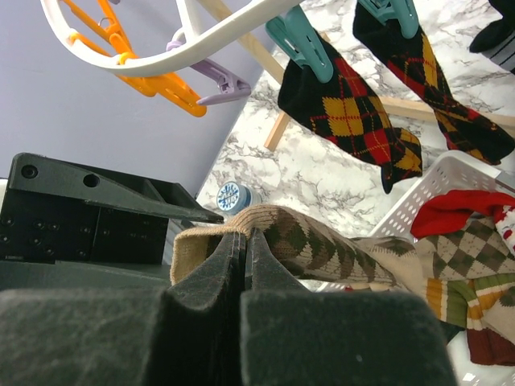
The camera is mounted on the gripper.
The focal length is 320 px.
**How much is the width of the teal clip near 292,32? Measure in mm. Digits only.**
23

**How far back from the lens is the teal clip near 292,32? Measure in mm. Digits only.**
192

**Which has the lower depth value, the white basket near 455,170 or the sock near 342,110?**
sock

